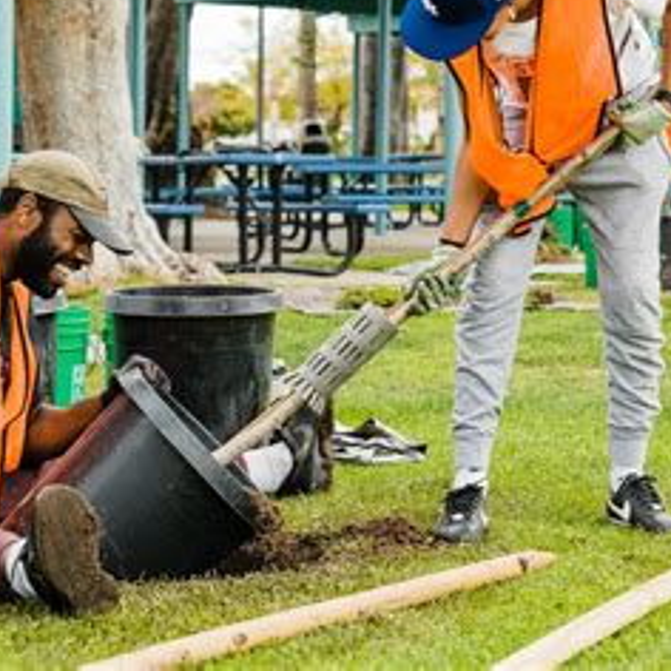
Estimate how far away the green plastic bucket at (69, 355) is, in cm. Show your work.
Opposite edges: (74, 305), (68, 405)
Real size parallel to the image plane ≈ 34.8 cm
Size in the image = sqrt((74 - 68)^2 + (405 - 305)^2) = 100 px
Focal length ≈ 2210 px
Depth = focal length * real size / size in the image = 2210 * 34.8 / 100 = 769.1 cm
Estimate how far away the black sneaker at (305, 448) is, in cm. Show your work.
Opposite edges: (305, 407), (307, 495)
Real size parallel to the image plane ≈ 26.4 cm
Size in the image = sqrt((307 - 305)^2 + (495 - 407)^2) = 88 px
Depth = focal length * real size / size in the image = 2210 * 26.4 / 88 = 663.0 cm
